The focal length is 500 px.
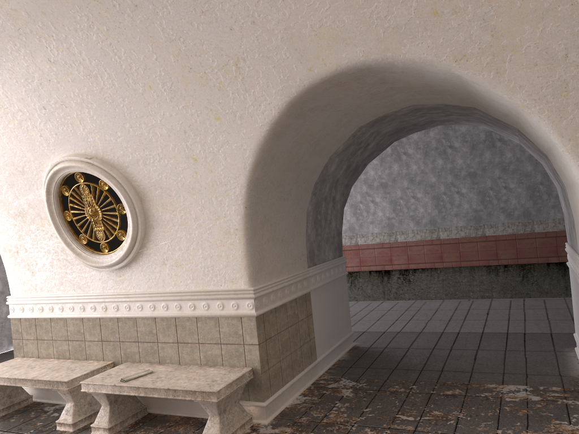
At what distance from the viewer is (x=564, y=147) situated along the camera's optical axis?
10.9 feet

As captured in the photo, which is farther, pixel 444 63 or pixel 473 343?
pixel 473 343

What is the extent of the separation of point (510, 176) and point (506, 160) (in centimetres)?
39

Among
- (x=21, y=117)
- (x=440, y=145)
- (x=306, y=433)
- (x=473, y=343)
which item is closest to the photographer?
(x=306, y=433)

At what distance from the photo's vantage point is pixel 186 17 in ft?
11.7

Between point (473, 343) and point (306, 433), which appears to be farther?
point (473, 343)

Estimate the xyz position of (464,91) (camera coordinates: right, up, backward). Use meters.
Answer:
(1.45, 1.04, -4.15)

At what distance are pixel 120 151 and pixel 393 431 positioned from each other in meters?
3.42

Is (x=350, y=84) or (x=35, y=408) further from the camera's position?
(x=35, y=408)

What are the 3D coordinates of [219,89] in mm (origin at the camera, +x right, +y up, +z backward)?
(-549, 1003, -3943)

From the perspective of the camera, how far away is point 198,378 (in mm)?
4407

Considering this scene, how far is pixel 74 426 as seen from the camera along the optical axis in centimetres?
480

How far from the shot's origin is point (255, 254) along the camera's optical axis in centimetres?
463

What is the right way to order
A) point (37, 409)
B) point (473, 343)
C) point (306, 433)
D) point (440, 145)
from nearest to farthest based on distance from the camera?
point (306, 433)
point (37, 409)
point (473, 343)
point (440, 145)

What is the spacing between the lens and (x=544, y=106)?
10.7ft

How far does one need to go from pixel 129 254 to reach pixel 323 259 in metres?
2.32

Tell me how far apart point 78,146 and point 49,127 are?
1.01 feet

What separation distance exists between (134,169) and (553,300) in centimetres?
720

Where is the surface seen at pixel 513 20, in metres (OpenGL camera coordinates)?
(1.36, 1.20, -3.05)

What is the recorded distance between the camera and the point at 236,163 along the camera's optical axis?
168 inches

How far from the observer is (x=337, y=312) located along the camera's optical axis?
254 inches

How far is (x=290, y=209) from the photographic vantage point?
5.27 meters

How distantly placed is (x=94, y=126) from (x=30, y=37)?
878mm
